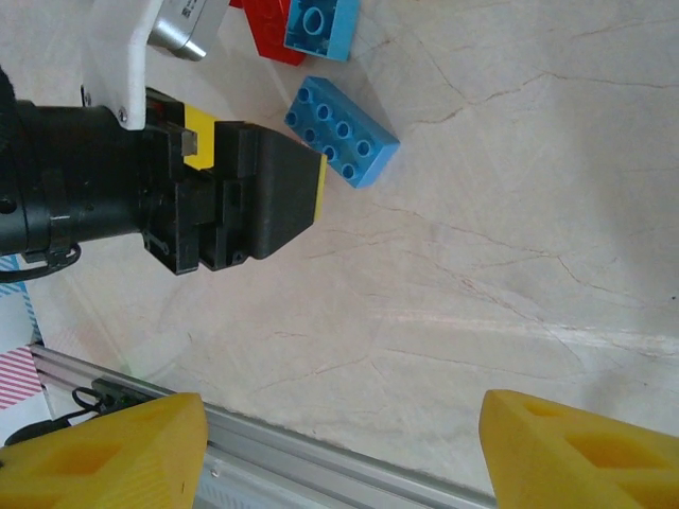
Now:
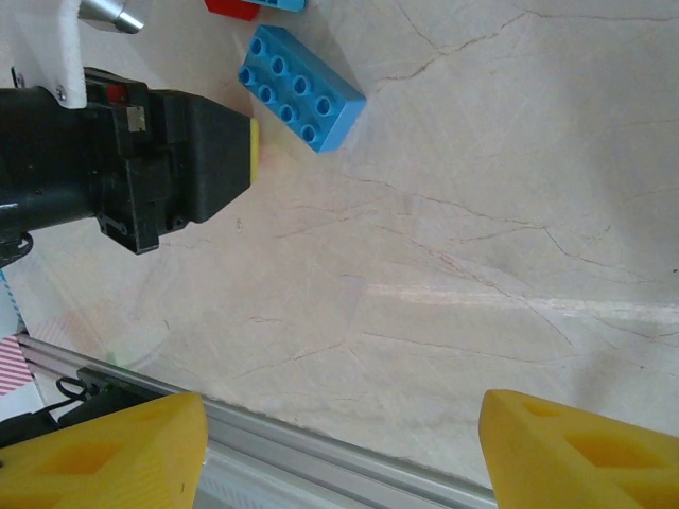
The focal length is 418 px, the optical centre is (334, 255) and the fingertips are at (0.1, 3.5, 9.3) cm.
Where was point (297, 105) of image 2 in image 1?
[339, 146]
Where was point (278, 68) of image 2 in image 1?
[323, 114]
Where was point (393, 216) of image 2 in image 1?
[419, 242]
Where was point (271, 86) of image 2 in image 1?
[315, 129]
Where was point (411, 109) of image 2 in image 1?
[440, 149]
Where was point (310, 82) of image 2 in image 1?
[352, 127]
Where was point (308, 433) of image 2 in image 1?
[325, 445]
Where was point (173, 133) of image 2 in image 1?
[244, 167]
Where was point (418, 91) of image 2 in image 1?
[447, 134]
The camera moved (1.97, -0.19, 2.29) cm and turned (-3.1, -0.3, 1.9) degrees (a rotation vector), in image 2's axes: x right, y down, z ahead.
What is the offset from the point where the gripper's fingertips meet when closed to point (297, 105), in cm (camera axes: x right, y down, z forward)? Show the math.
In image 1: (339, 146)
Lens distortion: small
With the camera's turn undone = (339, 146) rotated by (3.1, 0.3, -1.9) degrees = (337, 121)
Disparity in x = 337 - 297 = 40 px
Pixels from centre = 337 - 334 = 3 px
Depth = (focal length * move right - pixels from centre * move ahead) / disparity = (418 * 1.97 - 3 * 2.29) / 40 = (823.46 - 6.87) / 40 = 816.59 / 40 = 20.4 cm
Right of the camera = (x - centre x) * depth / focal length = (297 - 334) * 20.4 / 418 = -1.8 cm
Down from the camera = (y - centre y) * depth / focal length = (105 - 255) * 20.4 / 418 = -7.3 cm
From the fingertips = (right, down, depth) - fingertips = (-1.8, -7.3, 20.4) - (0.1, 3.5, 9.3) = (-1.9, -10.8, 11.1) cm
Between the fingers? no
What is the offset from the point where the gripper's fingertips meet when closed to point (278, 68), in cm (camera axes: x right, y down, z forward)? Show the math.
In image 1: (323, 114)
Lens distortion: small
With the camera's turn undone = (323, 114) rotated by (3.1, 0.3, -1.9) degrees = (320, 89)
Disparity in x = 320 - 278 = 42 px
Pixels from centre = 320 - 334 = -14 px
Depth = (focal length * move right - pixels from centre * move ahead) / disparity = (418 * 1.97 - (-14) * 2.29) / 42 = (823.46 - (-32.06)) / 42 = 855.52 / 42 = 20.4 cm
Right of the camera = (x - centre x) * depth / focal length = (278 - 334) * 20.4 / 418 = -2.7 cm
Down from the camera = (y - centre y) * depth / focal length = (68 - 255) * 20.4 / 418 = -9.1 cm
From the fingertips = (right, down, depth) - fingertips = (-2.7, -9.1, 20.4) - (0.1, 3.5, 9.3) = (-2.8, -12.6, 11.1) cm
Between the fingers? no
